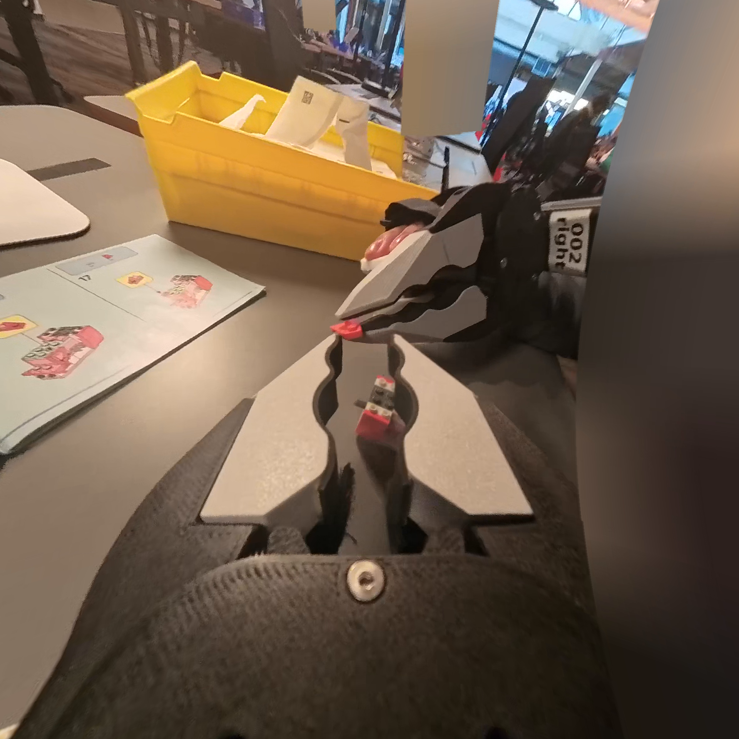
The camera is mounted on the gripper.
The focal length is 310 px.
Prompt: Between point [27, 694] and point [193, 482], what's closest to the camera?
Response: point [193, 482]

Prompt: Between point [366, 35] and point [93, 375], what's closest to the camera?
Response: point [93, 375]

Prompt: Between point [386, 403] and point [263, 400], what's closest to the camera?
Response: point [263, 400]

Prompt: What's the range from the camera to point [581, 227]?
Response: 186 mm

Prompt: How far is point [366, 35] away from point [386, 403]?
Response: 5990 mm

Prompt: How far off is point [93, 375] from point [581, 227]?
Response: 304 mm

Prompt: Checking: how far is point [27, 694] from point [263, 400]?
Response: 128 mm

